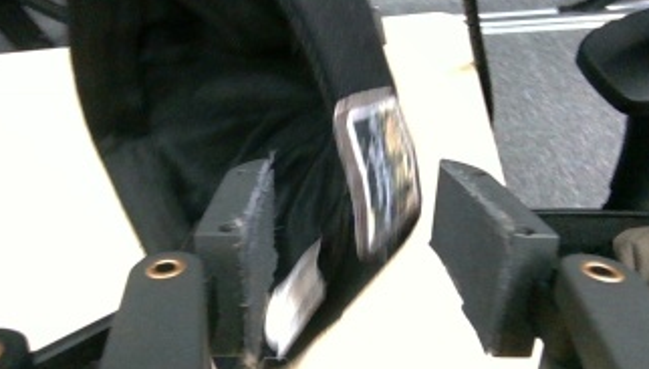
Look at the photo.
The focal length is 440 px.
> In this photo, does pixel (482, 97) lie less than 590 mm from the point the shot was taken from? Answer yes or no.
Yes
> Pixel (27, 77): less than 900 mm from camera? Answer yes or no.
Yes
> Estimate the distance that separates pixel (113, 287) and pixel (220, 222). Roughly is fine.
278 mm
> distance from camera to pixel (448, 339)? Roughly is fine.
272 mm
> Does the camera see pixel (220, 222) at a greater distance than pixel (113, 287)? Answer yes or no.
No
